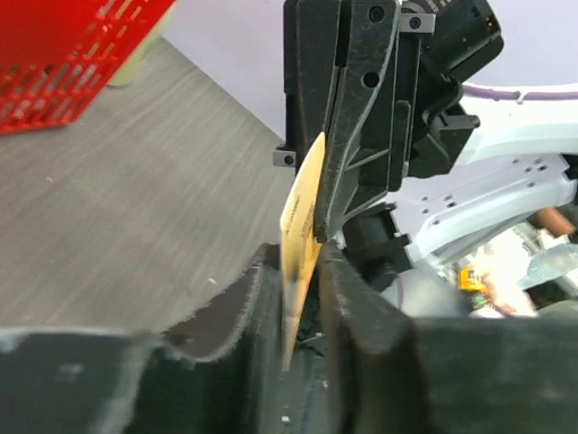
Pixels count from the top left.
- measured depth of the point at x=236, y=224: 58 cm
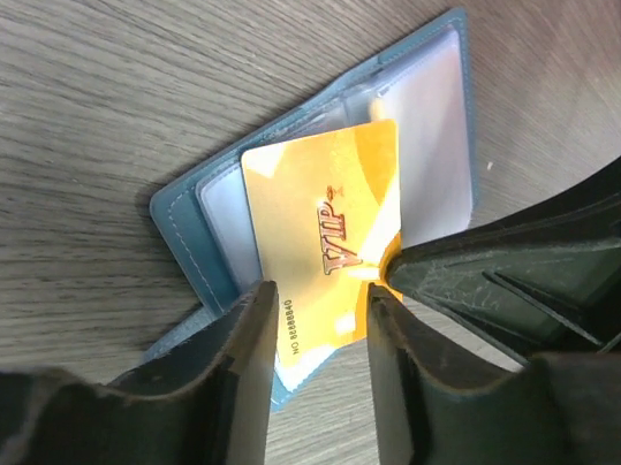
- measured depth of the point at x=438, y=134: 19 cm
